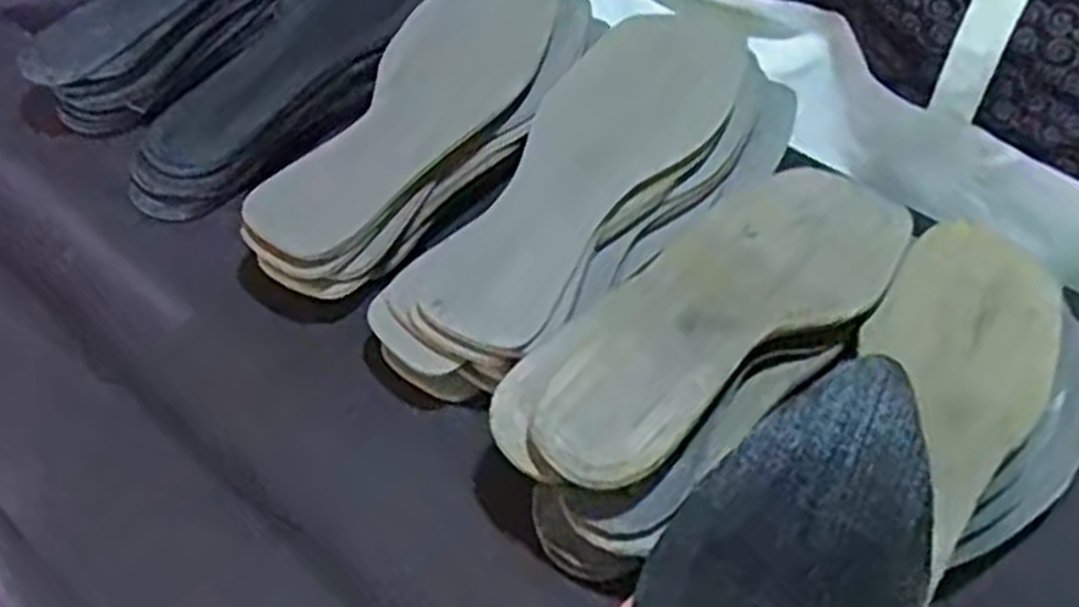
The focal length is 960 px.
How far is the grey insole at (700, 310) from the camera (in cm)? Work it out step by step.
Edge pixels: (514, 464), (878, 194)
Actual size: about 20.1 cm
Apparent size = sqrt((878 - 514)^2 + (464 - 194)^2) = 453 px
Distance from the camera = focal length * actual size / apparent size = 960 * 20.1 / 453 = 42.6 cm
